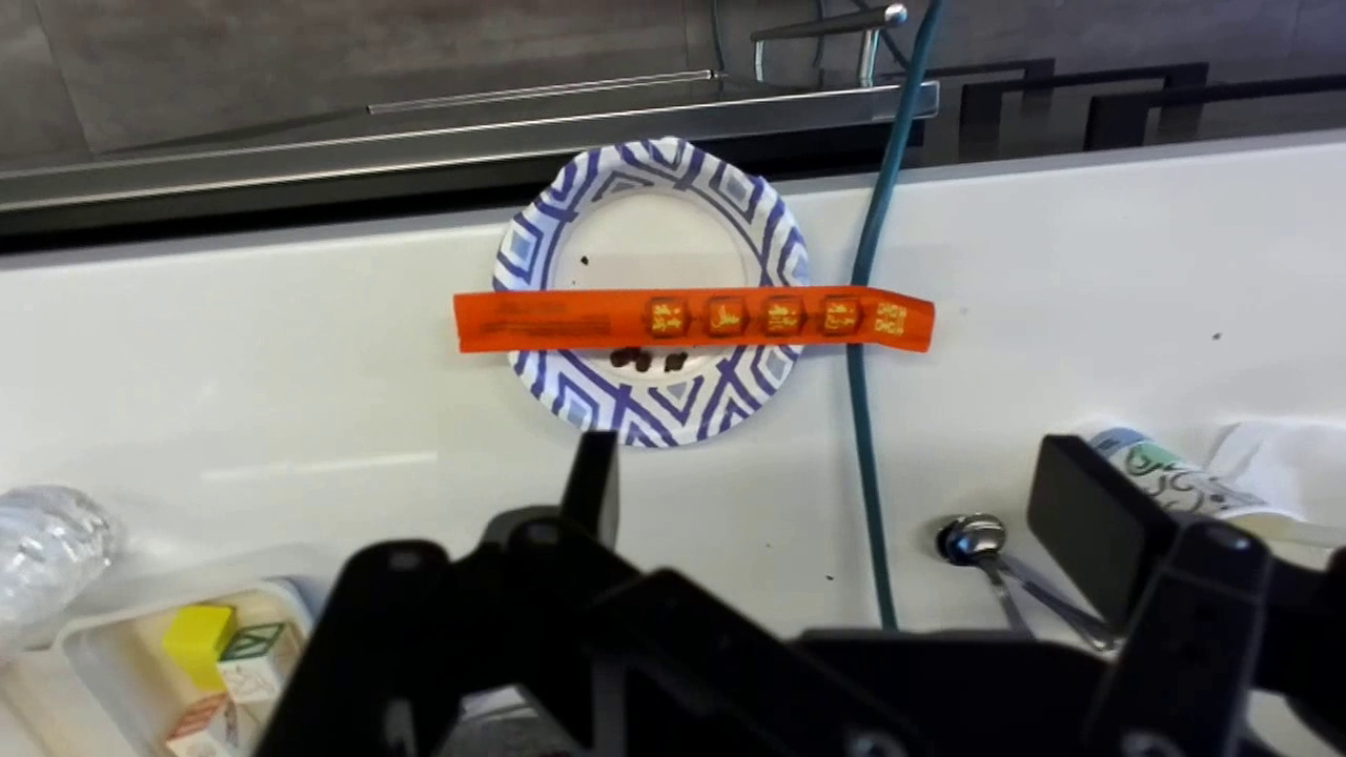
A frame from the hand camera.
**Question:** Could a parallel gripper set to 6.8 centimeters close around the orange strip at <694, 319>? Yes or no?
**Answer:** yes

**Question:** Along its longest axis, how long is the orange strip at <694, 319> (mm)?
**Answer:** around 229 millimeters

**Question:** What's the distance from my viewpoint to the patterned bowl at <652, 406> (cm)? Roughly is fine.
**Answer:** around 40 centimeters

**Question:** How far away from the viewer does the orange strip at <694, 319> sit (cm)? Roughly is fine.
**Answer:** around 36 centimeters

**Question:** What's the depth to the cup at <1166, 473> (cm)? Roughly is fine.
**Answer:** around 38 centimeters

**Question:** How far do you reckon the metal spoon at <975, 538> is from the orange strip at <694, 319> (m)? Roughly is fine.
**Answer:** around 0.22 meters

